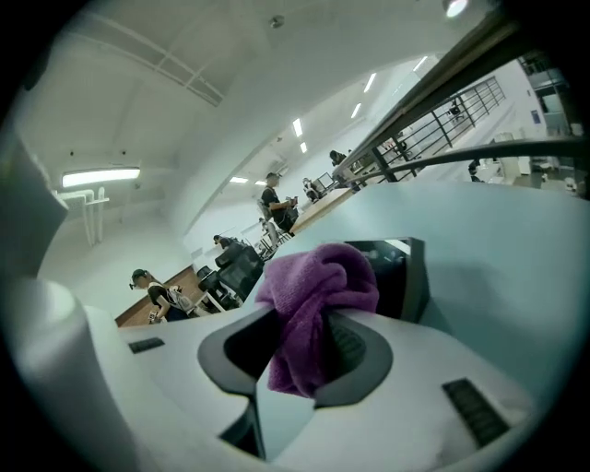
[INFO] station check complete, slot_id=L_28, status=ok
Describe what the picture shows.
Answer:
A gripper with dark jaws holds a fuzzy purple cloth in front of a pale surface, with several people in a bright white room behind it.
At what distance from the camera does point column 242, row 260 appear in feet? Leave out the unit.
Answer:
4.9
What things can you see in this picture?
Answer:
purple cloth, gripper jaws, people, railing, ceiling lights
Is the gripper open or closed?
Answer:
closed around something soft
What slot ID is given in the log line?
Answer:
L_28
